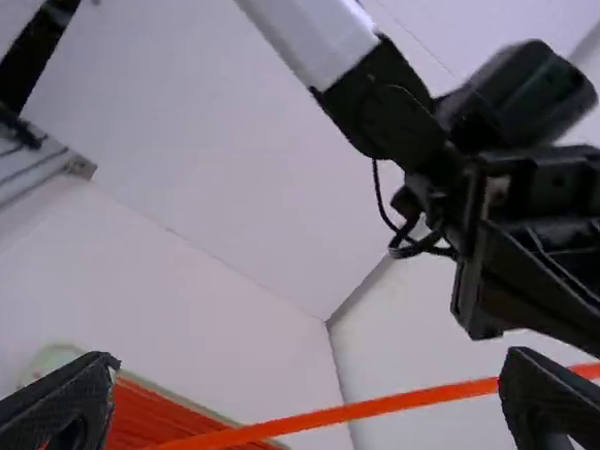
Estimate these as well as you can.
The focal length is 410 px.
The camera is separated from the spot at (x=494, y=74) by 25.5 centimetres.
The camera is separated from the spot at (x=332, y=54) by 23.9 centimetres.
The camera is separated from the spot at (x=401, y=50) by 75.8 centimetres.
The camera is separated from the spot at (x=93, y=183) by 79.9 centimetres.
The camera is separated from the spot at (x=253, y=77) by 75.7 centimetres.
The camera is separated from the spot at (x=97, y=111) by 75.1 centimetres.
